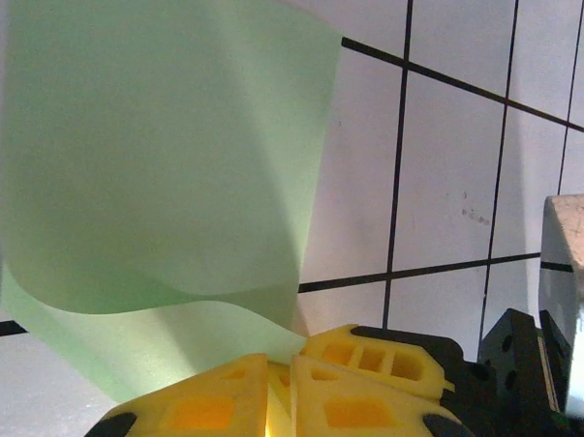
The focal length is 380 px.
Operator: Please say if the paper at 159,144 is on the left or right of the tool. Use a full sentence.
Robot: Horizontally, the paper at 159,144 is offset from the gripper to the left.
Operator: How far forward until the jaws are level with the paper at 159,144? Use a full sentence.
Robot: Moving straight along its axis, the tool tip reaches the level of the paper at 159,144 after 4.7 centimetres.
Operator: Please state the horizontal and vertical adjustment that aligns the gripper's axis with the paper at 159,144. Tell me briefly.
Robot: Go 3.6 centimetres to the left and 4.5 centimetres up.
